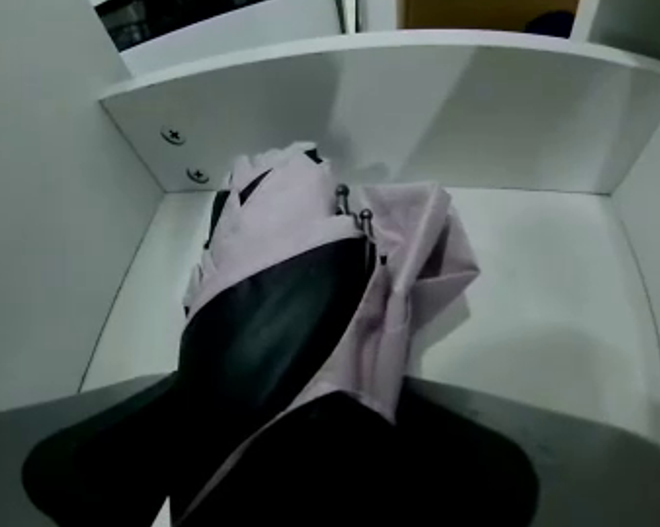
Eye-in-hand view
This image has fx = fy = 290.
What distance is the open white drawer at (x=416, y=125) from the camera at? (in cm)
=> 13.3 centimeters
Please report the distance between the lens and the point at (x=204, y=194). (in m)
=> 0.183 meters
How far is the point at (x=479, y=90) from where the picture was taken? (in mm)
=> 114 millimeters
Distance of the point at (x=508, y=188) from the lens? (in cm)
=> 16.2 centimeters
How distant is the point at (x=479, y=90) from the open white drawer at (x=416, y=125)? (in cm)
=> 3.2 centimeters
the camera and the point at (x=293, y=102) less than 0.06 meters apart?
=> no
